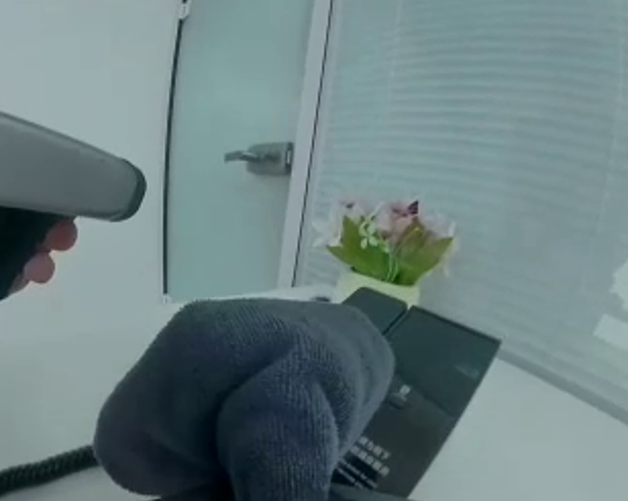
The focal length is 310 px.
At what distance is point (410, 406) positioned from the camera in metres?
0.16

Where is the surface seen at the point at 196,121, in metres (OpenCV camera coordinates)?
(-0.426, -0.504, 1.120)

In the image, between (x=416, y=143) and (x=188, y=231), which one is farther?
(x=188, y=231)

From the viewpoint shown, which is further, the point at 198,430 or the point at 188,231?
the point at 188,231

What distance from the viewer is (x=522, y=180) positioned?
410mm

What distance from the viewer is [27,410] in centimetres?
15.4

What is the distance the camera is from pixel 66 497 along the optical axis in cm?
10.2

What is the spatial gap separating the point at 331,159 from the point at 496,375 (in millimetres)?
506

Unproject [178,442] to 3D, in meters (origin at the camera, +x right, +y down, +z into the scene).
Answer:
(-0.043, 0.059, 0.078)

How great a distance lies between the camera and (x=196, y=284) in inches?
46.61

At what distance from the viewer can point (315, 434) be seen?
7.4cm

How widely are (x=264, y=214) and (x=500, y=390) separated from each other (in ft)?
2.25

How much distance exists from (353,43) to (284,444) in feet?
2.39

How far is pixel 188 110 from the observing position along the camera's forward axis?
1.17 metres

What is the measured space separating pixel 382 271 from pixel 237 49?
89.0 centimetres

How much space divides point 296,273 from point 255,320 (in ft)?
2.12

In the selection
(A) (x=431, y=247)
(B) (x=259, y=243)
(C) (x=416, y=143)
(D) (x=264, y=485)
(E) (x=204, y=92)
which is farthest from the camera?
(E) (x=204, y=92)

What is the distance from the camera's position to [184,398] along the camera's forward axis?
3.13 inches

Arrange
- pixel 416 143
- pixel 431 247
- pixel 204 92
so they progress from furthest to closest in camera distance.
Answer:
pixel 204 92 > pixel 416 143 > pixel 431 247

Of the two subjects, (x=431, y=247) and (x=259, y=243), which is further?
(x=259, y=243)

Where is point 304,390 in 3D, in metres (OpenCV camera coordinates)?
(-0.002, 0.038, 0.079)

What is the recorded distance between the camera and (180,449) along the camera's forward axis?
0.08 m

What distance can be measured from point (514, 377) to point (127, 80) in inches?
63.12
